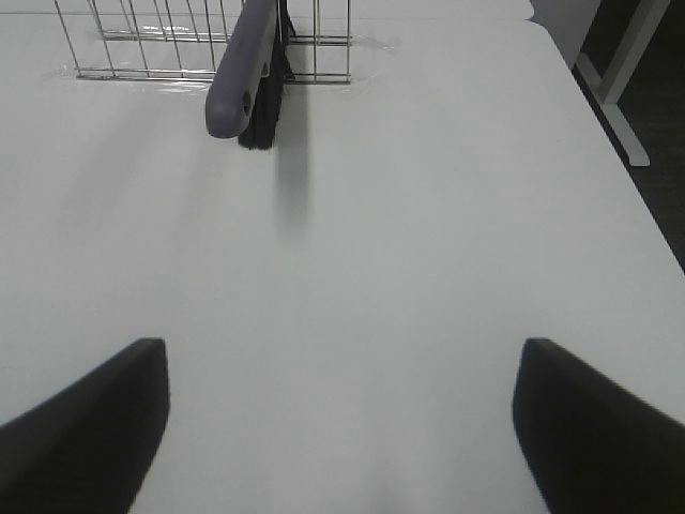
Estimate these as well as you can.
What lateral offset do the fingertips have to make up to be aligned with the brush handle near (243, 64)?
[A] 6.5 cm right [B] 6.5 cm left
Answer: [B]
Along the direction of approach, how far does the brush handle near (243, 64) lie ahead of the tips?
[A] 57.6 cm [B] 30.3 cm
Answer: [B]
